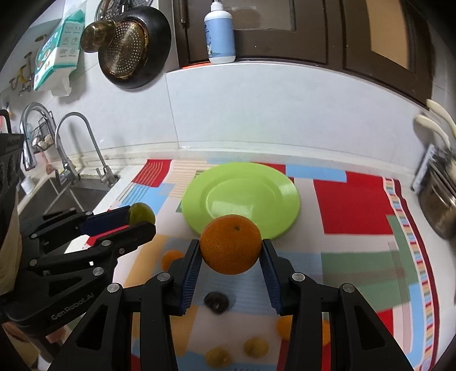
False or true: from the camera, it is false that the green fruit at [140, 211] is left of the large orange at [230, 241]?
false
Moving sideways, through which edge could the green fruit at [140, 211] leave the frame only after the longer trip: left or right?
right
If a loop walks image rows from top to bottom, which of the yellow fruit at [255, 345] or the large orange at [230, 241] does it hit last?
the yellow fruit
